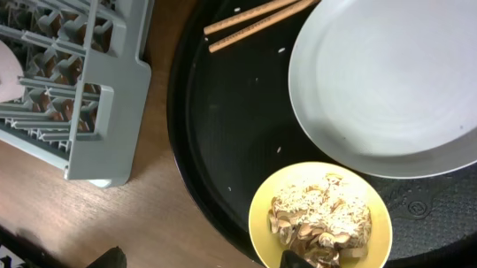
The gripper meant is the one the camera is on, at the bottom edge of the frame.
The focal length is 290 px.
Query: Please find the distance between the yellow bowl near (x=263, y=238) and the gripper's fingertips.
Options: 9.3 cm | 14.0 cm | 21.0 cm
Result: 21.0 cm
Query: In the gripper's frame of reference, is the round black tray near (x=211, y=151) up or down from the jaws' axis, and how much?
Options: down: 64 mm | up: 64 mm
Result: down: 64 mm
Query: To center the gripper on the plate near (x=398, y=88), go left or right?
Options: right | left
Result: right
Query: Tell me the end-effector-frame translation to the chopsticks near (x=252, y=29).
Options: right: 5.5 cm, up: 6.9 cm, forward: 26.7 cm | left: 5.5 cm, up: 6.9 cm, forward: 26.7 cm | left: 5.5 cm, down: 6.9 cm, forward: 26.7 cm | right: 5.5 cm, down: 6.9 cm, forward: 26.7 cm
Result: right: 5.5 cm, up: 6.9 cm, forward: 26.7 cm
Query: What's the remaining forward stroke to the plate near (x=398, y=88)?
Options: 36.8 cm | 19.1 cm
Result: 19.1 cm
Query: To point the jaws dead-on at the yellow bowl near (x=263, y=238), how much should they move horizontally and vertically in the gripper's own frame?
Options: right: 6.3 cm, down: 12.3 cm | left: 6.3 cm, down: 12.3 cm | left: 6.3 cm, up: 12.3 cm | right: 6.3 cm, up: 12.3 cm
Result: right: 6.3 cm, down: 12.3 cm
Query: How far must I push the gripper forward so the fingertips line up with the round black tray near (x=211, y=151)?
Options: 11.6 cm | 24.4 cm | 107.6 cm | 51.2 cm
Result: 24.4 cm
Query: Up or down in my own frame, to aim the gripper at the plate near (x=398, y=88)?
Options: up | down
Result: up
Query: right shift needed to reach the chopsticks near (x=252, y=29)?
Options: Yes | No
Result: Yes
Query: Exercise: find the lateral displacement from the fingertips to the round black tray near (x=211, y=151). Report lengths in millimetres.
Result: Right: 12 mm.
